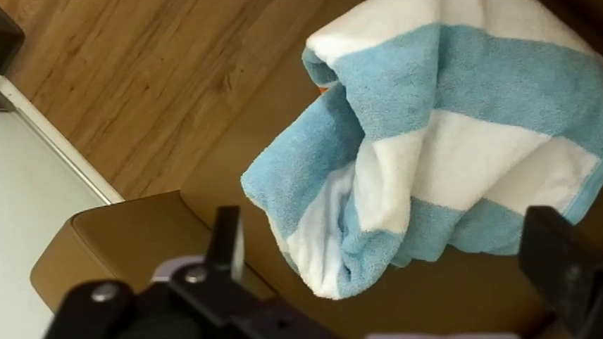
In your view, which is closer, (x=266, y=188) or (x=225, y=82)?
(x=266, y=188)

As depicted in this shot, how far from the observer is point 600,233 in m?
0.617

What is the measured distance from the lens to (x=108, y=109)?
4.340ft

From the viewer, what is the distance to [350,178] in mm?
514

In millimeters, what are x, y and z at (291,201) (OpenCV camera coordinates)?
(-10, 31, 496)

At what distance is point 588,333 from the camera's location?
0.297 feet

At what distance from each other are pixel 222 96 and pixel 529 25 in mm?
840

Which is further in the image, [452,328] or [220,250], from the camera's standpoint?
[452,328]

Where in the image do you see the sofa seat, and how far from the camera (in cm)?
[456,299], 68.4 cm

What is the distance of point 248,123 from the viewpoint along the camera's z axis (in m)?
0.786

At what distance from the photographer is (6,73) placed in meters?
1.414

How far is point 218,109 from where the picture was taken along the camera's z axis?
123.0cm

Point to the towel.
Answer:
[468, 93]

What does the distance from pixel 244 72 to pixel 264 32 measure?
0.103m

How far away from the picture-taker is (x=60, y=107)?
1.368 metres

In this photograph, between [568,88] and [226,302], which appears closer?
[226,302]

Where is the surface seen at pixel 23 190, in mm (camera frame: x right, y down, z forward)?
(-652, 49, 1197)

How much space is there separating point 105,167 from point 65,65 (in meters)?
0.293

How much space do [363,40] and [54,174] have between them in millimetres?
1087
